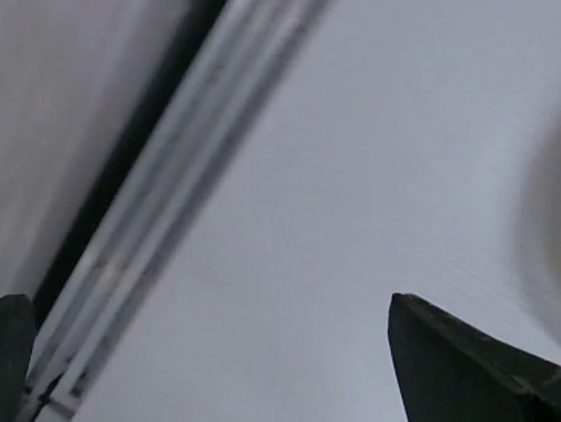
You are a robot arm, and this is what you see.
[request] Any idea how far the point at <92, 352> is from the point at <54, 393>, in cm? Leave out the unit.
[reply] 4.8
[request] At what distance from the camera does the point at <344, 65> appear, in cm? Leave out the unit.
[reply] 36.3
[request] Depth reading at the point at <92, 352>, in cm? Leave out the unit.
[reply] 41.3
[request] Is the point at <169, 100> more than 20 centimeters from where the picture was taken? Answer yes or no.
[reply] Yes.
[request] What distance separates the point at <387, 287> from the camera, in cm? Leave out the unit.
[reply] 37.5
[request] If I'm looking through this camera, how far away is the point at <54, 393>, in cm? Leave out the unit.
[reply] 42.3
